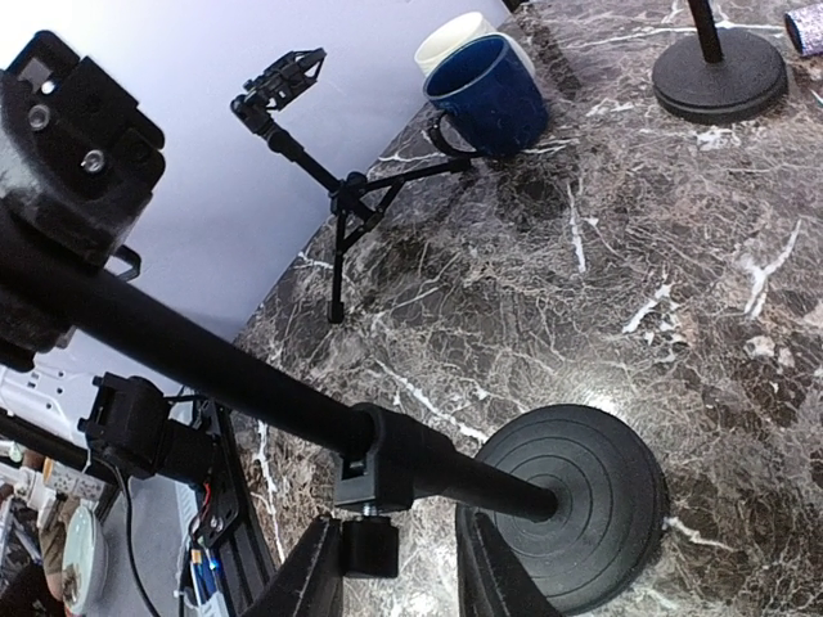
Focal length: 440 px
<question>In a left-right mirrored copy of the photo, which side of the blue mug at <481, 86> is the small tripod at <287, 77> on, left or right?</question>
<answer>right</answer>
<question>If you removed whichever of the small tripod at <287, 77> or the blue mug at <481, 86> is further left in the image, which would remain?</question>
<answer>the blue mug</answer>
